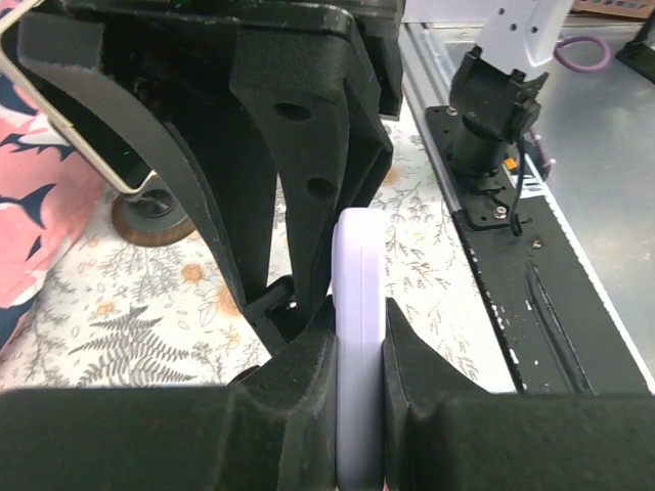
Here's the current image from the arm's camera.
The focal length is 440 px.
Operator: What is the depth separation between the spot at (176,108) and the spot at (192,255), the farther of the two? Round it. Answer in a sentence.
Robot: The spot at (192,255) sits 0.34 m further back.
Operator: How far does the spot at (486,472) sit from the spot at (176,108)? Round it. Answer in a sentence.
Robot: It's about 0.11 m.
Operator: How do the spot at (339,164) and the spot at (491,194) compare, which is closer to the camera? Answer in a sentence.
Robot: It looks like the spot at (339,164) is nearer.
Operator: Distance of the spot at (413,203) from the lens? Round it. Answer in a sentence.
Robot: Its depth is about 0.50 m.
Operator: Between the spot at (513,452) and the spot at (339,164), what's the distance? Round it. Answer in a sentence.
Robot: It comes to 0.09 m.
